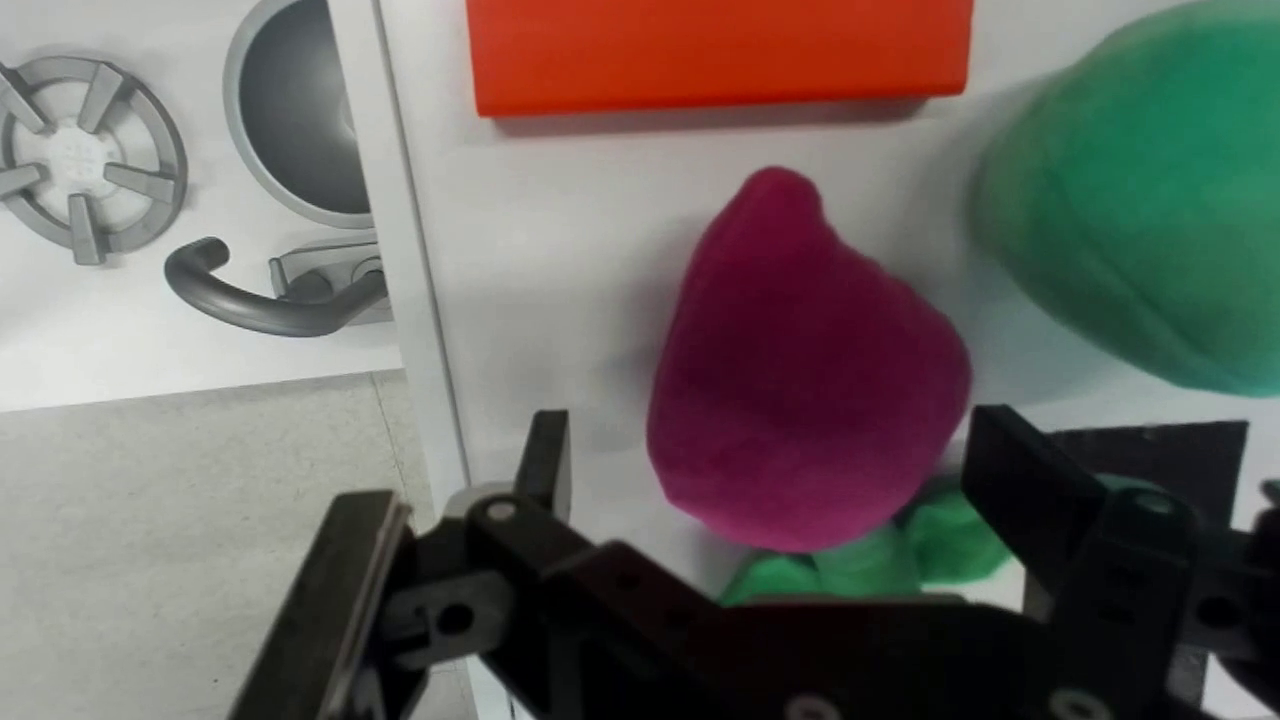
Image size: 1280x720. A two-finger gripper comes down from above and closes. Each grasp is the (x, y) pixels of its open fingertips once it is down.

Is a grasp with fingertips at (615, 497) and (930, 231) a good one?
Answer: Yes

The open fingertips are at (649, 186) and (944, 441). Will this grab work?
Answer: Yes

